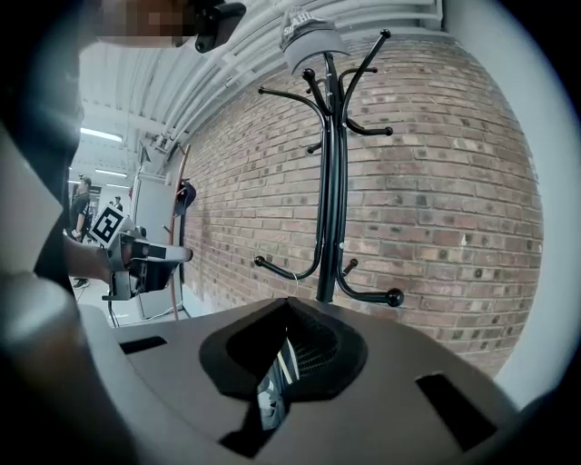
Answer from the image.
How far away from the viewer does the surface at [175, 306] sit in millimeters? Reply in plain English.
That's 845 millimetres.
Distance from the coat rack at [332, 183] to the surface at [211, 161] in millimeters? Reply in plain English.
They're about 1367 millimetres apart.
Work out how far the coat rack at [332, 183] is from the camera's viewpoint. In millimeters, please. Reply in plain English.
246 millimetres, roughly.
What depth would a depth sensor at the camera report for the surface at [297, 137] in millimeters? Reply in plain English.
Its depth is about 642 millimetres.
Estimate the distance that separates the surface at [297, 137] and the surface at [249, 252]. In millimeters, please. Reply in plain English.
My estimate is 695 millimetres.
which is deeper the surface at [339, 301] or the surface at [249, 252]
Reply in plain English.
That's the surface at [249, 252].
